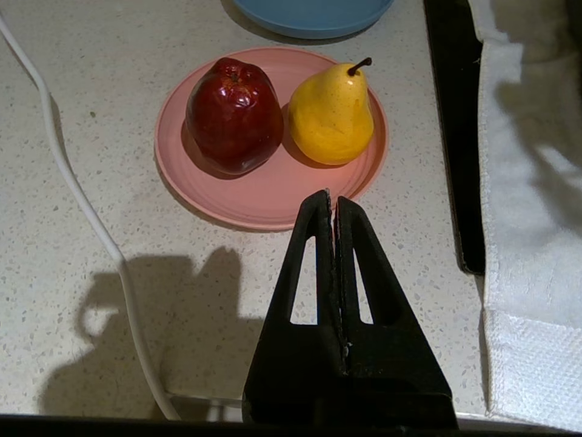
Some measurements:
### Which of point x=45, y=341 or the pink plate at x=270, y=194 is the shorter distance from the camera?
point x=45, y=341

### Need depth of point x=225, y=320 from the camera. (Unit: inches)
11.0 inches

### point x=470, y=360 further from lens than point x=454, y=172
no

### How far into the scene is point x=152, y=302, counting from the camera (inches)?
11.1 inches

